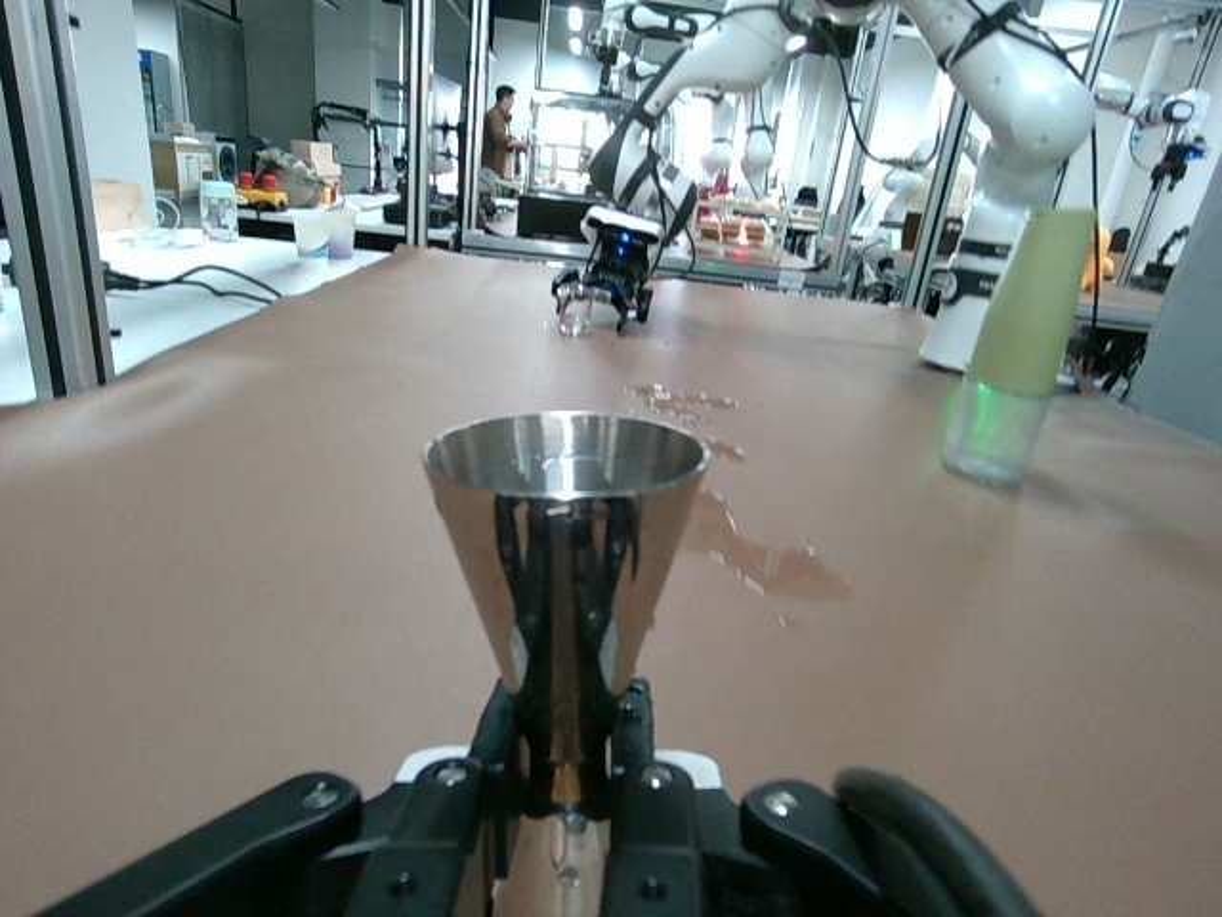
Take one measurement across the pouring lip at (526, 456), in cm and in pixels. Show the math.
Actual size: about 4.5 cm
Edge pixels: (421, 456), (711, 456)
Size in pixels = 711 - 421 = 290 px
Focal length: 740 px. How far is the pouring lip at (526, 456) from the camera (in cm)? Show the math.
Depth = focal length * actual size / size in pixels = 740 * 4.5 / 290 = 11.5 cm
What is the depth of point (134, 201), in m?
1.556
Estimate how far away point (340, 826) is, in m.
0.108
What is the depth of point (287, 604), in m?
0.369
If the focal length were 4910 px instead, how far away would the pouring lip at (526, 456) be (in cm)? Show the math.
Depth = focal length * actual size / size in pixels = 4910 * 4.5 / 290 = 76.2 cm
